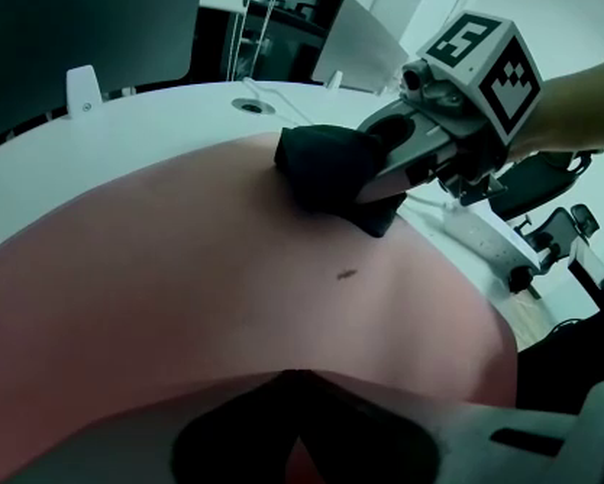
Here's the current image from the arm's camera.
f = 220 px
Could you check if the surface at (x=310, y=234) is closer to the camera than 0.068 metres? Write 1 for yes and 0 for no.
0
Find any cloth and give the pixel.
(x=323, y=168)
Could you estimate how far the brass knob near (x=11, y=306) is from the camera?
I don't see any brass knob in this image.
